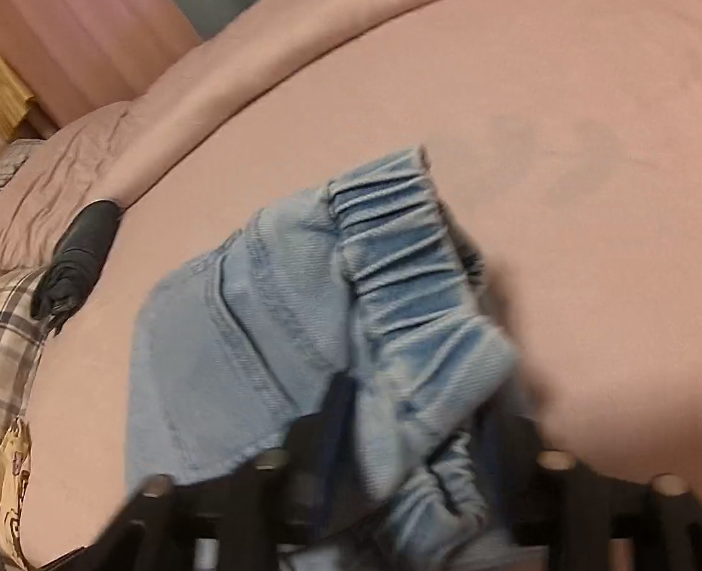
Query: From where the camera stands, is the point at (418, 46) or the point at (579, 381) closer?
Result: the point at (579, 381)
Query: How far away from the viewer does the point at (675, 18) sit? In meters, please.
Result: 0.186m
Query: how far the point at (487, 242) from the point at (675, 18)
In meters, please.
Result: 0.299m
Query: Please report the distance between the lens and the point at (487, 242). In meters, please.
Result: 0.172m
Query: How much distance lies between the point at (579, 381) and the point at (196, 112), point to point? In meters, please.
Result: 0.672m
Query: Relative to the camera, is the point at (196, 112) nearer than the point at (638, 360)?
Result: nope
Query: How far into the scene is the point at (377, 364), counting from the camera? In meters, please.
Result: 0.107m
